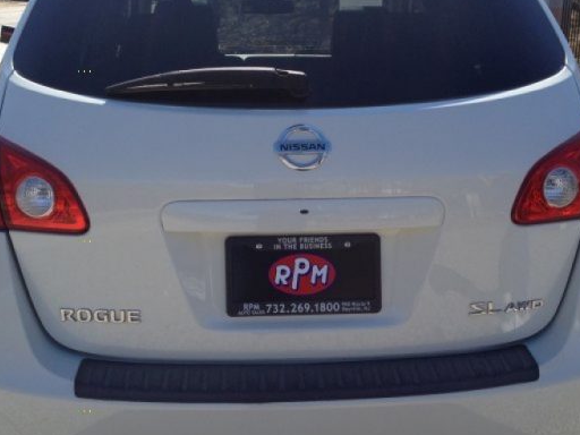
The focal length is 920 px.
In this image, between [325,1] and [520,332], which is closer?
[520,332]

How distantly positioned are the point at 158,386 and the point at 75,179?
57 centimetres

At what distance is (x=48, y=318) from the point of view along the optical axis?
2.40 m

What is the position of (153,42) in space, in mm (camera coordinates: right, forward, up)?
(-395, 2642, 507)

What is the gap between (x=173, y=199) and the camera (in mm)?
2325

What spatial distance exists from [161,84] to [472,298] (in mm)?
995

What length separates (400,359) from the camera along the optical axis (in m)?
2.42

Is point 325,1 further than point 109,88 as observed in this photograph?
Yes

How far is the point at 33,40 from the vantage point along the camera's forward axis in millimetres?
2638

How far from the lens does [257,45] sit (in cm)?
371

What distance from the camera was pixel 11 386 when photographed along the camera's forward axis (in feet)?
7.73

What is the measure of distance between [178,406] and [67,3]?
1244mm

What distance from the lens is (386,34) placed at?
8.62 ft

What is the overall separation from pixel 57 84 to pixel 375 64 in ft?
2.88

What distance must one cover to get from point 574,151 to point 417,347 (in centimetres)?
68

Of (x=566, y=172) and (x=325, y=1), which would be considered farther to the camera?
(x=325, y=1)

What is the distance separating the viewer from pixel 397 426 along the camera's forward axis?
2332 mm

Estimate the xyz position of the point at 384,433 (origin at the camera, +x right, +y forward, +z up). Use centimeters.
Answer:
(24, 234, -55)

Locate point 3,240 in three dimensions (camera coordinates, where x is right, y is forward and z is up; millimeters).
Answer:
(-745, 2403, -60)

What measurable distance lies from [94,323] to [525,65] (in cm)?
139

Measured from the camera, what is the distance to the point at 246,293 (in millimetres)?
2380
